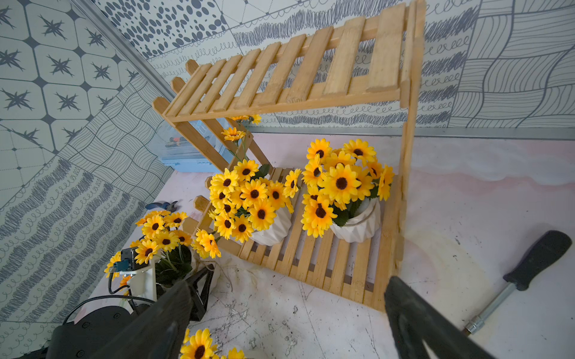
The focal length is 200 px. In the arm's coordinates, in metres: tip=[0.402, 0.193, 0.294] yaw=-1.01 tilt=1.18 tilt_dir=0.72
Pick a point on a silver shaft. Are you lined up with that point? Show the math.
Silver shaft: pixel (476, 323)
Where the gripper would land if lowered straight down: (355, 332)
Offset right in the image ~ 0.144 m
Offset up in the image ~ 0.005 m
Image right, in the arm's axes = (cos(yaw), sin(yaw)) = (cos(-1.01), sin(-1.01)) = (0.532, -0.847)
Image up, in the arm's axes = (-sin(yaw), cos(yaw)) = (0.847, 0.532)
Move = offset right * image right + offset up * image up = 0.144 * (0.532, -0.847) + 0.005 * (0.847, 0.532) = (0.081, -0.119) m
New position = tip + move = (0.402, 0.193) + (0.081, -0.119) = (0.483, 0.074) m
Length of the move = sqrt(0.081**2 + (-0.119)**2) = 0.144 m
Lined up (within 0.02 m)? 0.144 >= 0.02, so no
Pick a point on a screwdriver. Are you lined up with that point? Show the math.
Screwdriver: pixel (520, 281)
Where the gripper would land if lowered straight down: (355, 332)
Offset right in the image ~ 0.205 m
Offset up in the image ~ 0.044 m
Image right, in the arm's axes = (cos(yaw), sin(yaw)) = (cos(-1.01), sin(-1.01)) = (0.532, -0.847)
Image up, in the arm's axes = (-sin(yaw), cos(yaw)) = (0.847, 0.532)
Move = offset right * image right + offset up * image up = 0.205 * (0.532, -0.847) + 0.044 * (0.847, 0.532) = (0.146, -0.150) m
New position = tip + move = (0.402, 0.193) + (0.146, -0.150) = (0.548, 0.043) m
Length of the move = sqrt(0.146**2 + (-0.150)**2) = 0.209 m
Lined up (within 0.02 m)? 0.209 >= 0.02, so no
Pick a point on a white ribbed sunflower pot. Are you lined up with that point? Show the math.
White ribbed sunflower pot: pixel (268, 237)
Where the gripper would land if lowered straight down: (355, 332)
Offset right in the image ~ -0.120 m
Offset up in the image ~ 0.131 m
Image right, in the arm's axes = (cos(yaw), sin(yaw)) = (cos(-1.01), sin(-1.01)) = (0.532, -0.847)
Image up, in the arm's axes = (-sin(yaw), cos(yaw)) = (0.847, 0.532)
Move = offset right * image right + offset up * image up = -0.120 * (0.532, -0.847) + 0.131 * (0.847, 0.532) = (0.047, 0.171) m
New position = tip + move = (0.402, 0.193) + (0.047, 0.171) = (0.449, 0.364) m
Length of the move = sqrt(0.047**2 + 0.171**2) = 0.177 m
Lined up (within 0.02 m)? 0.177 >= 0.02, so no
